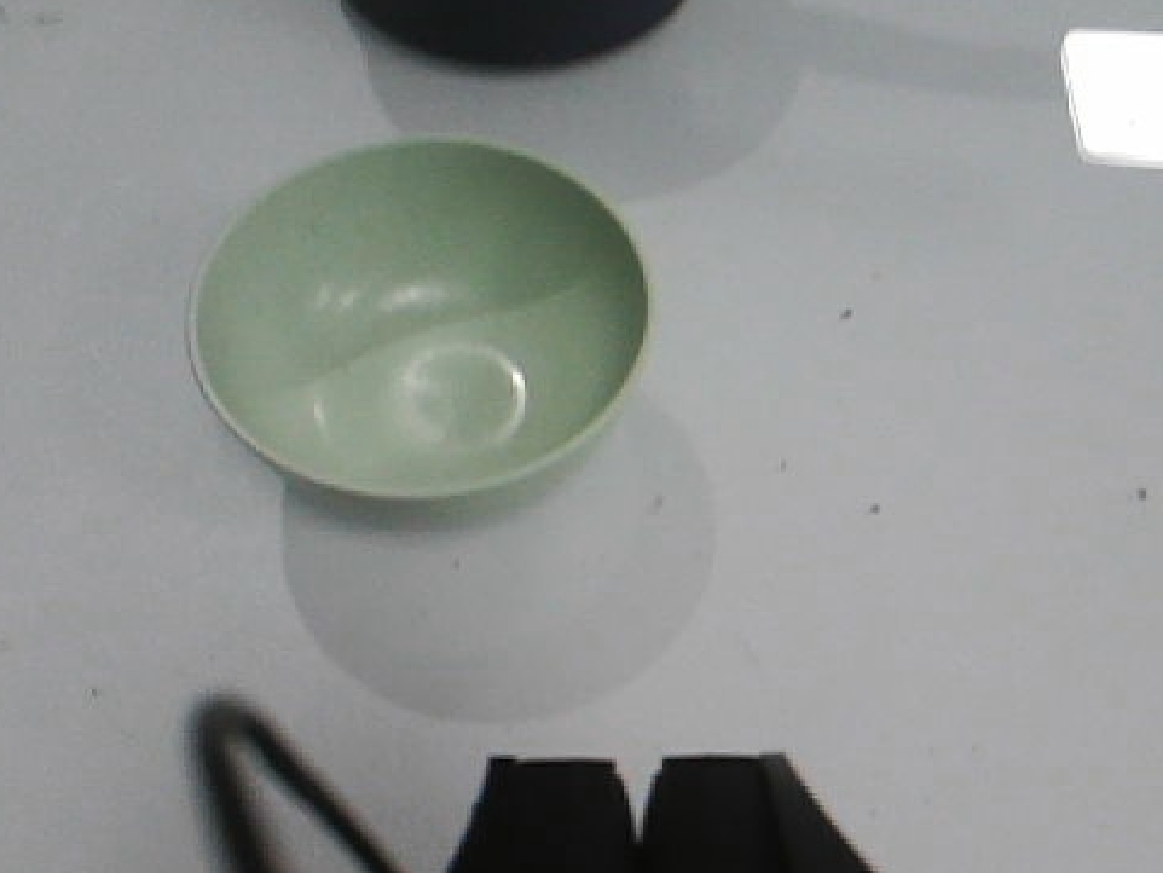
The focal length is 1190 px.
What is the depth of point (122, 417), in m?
0.391
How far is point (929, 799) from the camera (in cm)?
33.8
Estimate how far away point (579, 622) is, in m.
0.360
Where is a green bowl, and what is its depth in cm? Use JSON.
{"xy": [417, 322], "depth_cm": 41.4}
